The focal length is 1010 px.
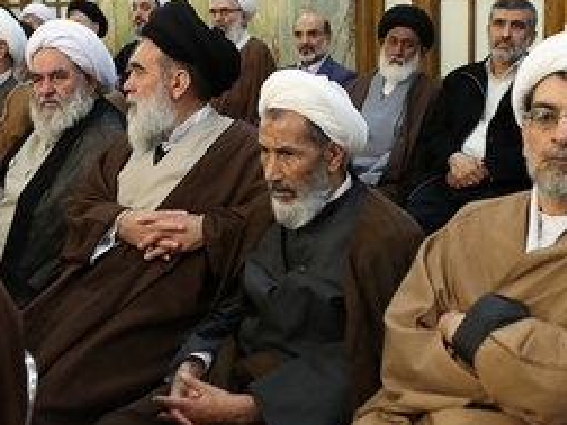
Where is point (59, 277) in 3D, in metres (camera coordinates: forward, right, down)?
(3.01, -0.67, 0.20)

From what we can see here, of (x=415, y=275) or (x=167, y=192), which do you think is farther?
(x=167, y=192)

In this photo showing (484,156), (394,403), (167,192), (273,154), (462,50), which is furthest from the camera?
(462,50)

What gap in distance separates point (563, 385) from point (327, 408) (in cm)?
59

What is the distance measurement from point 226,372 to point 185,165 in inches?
30.3

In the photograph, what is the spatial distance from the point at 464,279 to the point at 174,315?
935mm

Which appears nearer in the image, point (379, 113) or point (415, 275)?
point (415, 275)

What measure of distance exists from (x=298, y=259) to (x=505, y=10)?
2047 mm

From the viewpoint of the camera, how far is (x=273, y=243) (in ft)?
8.46

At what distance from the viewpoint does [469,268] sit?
2.15 m

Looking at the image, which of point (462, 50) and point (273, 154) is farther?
point (462, 50)

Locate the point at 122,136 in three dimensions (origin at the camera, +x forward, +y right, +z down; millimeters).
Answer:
(3339, -535, -255)

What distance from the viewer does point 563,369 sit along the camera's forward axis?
1853 millimetres

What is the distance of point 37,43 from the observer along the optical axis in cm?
348

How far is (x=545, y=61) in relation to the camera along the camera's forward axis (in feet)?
7.23

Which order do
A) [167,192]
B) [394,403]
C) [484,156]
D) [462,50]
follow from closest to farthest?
1. [394,403]
2. [167,192]
3. [484,156]
4. [462,50]

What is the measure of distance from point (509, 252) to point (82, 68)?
187 cm

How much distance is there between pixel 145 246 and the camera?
2.78 meters

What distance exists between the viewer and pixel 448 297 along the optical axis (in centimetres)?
216

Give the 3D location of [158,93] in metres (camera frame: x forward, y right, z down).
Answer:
(3.06, -0.38, -0.36)

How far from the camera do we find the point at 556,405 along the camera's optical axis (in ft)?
6.11

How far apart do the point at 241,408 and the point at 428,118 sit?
2.38 meters

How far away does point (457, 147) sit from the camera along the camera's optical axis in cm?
426
